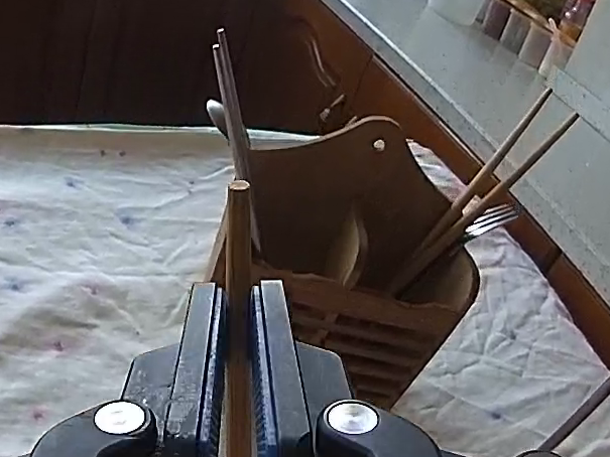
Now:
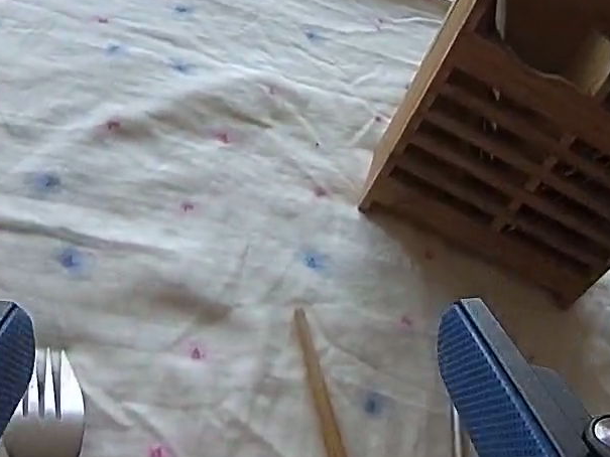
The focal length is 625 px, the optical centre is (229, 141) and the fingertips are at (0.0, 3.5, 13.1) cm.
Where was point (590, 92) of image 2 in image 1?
[341, 280]
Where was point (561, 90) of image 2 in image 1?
[314, 284]
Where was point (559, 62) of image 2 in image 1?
[320, 247]
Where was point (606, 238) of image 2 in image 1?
[390, 374]
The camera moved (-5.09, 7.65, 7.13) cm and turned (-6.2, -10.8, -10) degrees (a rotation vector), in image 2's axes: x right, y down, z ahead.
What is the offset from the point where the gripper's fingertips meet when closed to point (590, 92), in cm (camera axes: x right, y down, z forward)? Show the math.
Same point in image 1: (341, 280)
Lens distortion: too large to triangulate
Depth ≈ 24.6 cm
Right of the camera ≈ 16.2 cm
Down from the camera ≈ -2.2 cm
Offset = (right, down, depth) − fingertips = (16.2, -2.2, 24.6) − (0.0, 3.5, 13.1) = (16.2, -5.7, 11.5) cm
Between the fingers? no
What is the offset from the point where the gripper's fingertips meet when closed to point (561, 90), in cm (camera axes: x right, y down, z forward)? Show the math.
Same point in image 1: (314, 284)
Lens distortion: too large to triangulate
Depth ≈ 24.5 cm
Right of the camera ≈ 14.5 cm
Down from the camera ≈ -2.3 cm
Offset = (right, down, depth) − fingertips = (14.5, -2.3, 24.5) − (0.0, 3.5, 13.1) = (14.5, -5.8, 11.4) cm
Between the fingers? no
